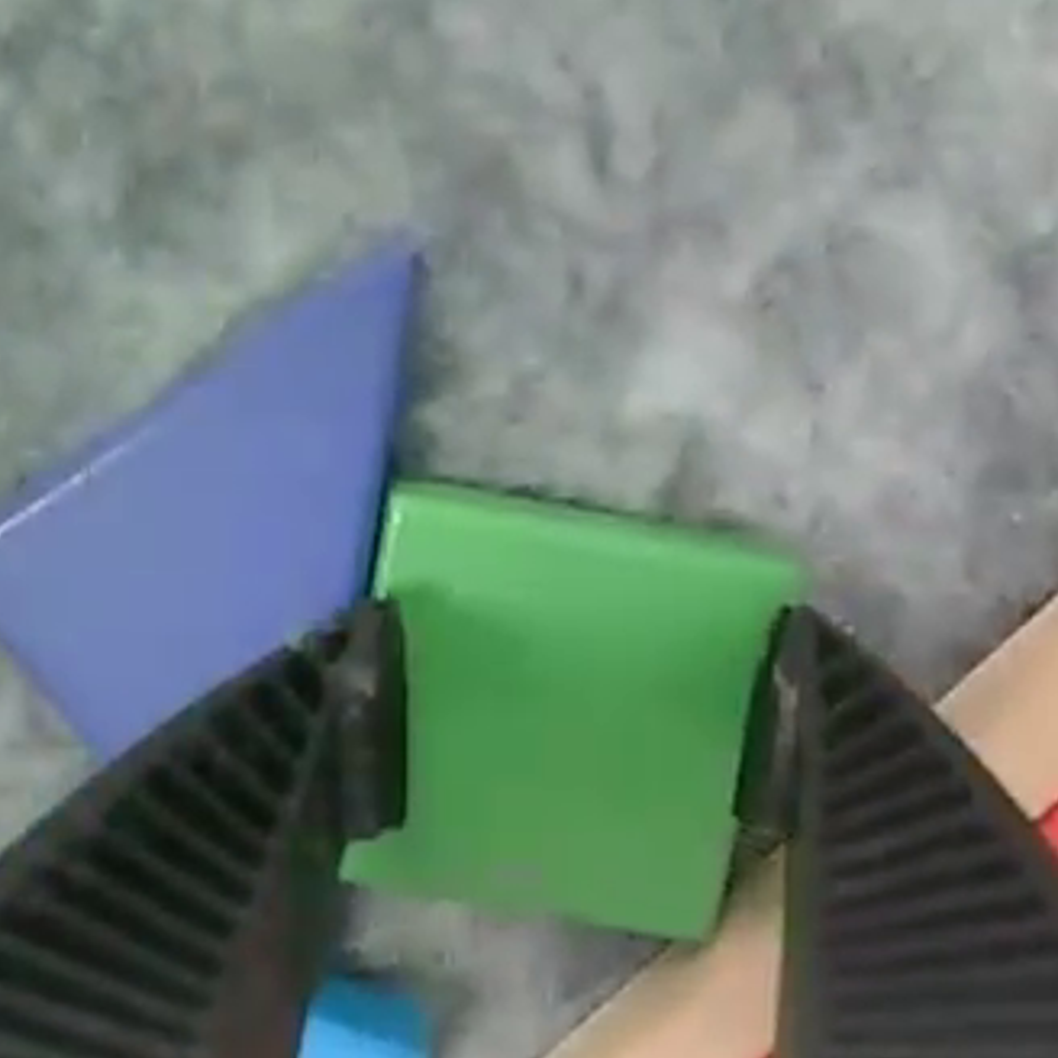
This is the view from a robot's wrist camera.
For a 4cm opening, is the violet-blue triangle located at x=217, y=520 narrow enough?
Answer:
Yep.
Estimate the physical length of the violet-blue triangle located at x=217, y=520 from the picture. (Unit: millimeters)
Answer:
Around 40mm, longest side.
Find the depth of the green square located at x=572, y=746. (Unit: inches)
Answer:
Looks like 4.9in.
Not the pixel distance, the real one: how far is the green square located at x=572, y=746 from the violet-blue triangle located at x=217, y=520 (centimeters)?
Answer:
Around 3.6cm, point to point.
